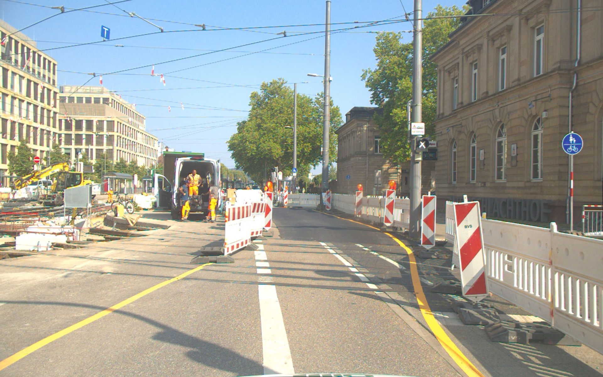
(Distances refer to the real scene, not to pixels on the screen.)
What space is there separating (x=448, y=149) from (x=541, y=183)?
40.3ft

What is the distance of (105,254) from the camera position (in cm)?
1055

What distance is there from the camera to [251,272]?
8663mm

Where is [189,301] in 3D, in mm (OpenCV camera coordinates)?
(-1483, 1407, 6442)

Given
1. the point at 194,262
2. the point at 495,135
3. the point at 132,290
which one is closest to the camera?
the point at 132,290

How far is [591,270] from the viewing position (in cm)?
447

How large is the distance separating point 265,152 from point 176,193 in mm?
53679

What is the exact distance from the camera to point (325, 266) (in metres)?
9.17

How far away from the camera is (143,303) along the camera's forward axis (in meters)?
6.27

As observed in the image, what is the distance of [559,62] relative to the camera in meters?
20.4

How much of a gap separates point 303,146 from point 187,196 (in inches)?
2290

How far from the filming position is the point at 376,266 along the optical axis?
9418mm

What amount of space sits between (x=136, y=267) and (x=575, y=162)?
17819 mm

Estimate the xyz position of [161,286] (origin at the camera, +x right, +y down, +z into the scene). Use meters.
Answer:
(-2.07, 1.39, 7.27)

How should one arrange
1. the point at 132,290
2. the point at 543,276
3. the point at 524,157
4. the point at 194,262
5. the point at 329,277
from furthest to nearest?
the point at 524,157 > the point at 194,262 > the point at 329,277 > the point at 132,290 > the point at 543,276

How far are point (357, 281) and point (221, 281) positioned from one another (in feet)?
6.82

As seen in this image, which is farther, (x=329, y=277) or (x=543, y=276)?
(x=329, y=277)

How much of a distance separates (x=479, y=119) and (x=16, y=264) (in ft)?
79.4

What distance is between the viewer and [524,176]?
2298cm

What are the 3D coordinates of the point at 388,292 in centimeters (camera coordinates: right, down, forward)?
(115, 142, 710)

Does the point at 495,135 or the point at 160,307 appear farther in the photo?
the point at 495,135

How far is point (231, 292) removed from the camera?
6903mm

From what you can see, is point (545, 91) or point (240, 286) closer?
point (240, 286)
